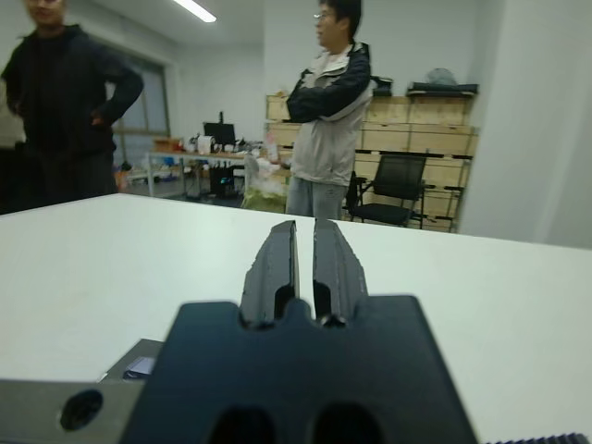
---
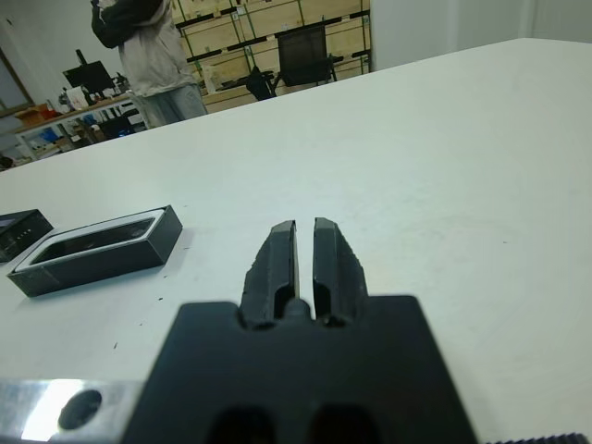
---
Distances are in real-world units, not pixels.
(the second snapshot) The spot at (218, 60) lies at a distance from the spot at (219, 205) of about 9 feet.
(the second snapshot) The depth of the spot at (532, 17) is 7 feet.
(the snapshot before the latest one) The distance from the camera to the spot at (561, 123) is 7 feet.
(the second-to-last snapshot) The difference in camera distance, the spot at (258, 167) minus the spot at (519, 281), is 8 feet.
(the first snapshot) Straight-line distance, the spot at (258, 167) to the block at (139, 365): 9 feet.
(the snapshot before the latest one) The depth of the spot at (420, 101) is 9 feet.
